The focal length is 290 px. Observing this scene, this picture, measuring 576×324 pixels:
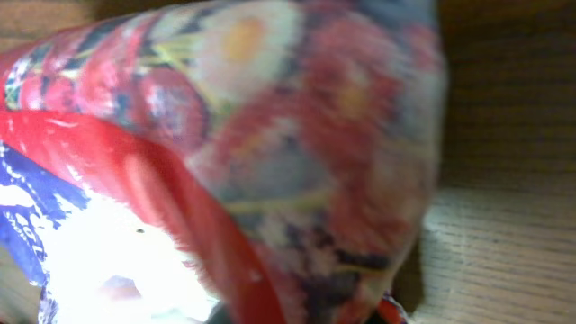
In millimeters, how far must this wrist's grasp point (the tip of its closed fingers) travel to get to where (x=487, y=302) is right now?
68

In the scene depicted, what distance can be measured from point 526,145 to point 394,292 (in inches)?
2.71

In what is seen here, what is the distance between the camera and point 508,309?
3.68 inches

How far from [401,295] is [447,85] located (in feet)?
0.26

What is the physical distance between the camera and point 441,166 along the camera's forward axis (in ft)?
0.26

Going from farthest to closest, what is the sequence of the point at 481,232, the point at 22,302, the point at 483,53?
1. the point at 22,302
2. the point at 481,232
3. the point at 483,53

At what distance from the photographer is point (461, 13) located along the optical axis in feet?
0.21

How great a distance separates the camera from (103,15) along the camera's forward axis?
10.1cm

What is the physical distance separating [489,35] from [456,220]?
0.167 ft

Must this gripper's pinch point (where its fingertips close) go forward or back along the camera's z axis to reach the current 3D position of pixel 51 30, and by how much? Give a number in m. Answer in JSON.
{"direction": "forward", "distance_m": 0.020}

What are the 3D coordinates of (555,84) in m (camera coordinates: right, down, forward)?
(0.058, -0.016, 0.062)

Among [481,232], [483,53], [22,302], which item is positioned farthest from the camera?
[22,302]

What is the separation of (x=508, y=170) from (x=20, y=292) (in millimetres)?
473

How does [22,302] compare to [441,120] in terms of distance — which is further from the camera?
[22,302]

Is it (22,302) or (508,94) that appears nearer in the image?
(508,94)

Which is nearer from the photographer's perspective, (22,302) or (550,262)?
(550,262)

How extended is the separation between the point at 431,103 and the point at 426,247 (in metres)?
0.05

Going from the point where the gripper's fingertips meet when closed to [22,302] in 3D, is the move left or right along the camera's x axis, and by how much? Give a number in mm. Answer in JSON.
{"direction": "left", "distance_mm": 320}

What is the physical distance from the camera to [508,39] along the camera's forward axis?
6.2cm

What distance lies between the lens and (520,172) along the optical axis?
7.3 cm

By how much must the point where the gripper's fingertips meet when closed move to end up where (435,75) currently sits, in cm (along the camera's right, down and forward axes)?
(3.5, -5.5, -2.7)

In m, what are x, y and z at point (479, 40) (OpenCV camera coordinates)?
(0.043, -0.027, 0.064)

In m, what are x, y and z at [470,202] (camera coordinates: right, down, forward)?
(0.052, 0.012, 0.082)

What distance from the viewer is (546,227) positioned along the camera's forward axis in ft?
0.25

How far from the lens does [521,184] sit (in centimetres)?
7.4

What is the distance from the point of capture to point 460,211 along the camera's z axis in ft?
0.28
